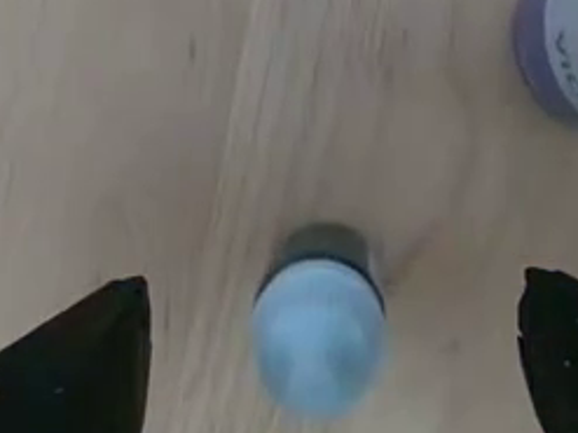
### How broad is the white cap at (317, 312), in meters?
The white cap at (317, 312): about 0.015m.

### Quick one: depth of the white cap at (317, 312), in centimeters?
Around 8.9cm.

